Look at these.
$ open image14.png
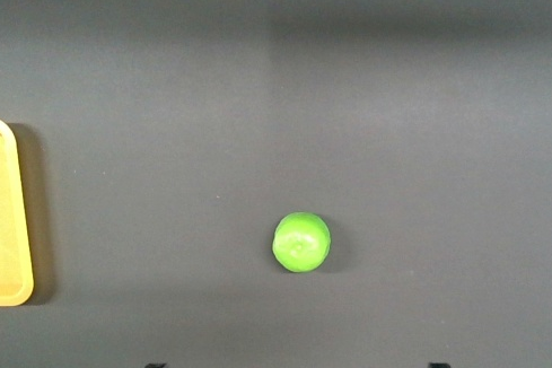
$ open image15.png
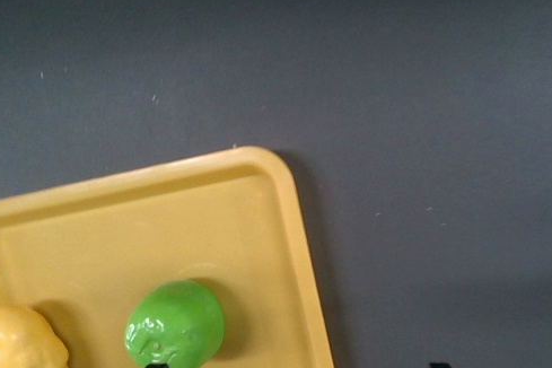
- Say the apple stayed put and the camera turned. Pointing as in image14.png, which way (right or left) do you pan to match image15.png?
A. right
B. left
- A.
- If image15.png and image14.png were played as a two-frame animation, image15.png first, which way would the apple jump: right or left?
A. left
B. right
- B.
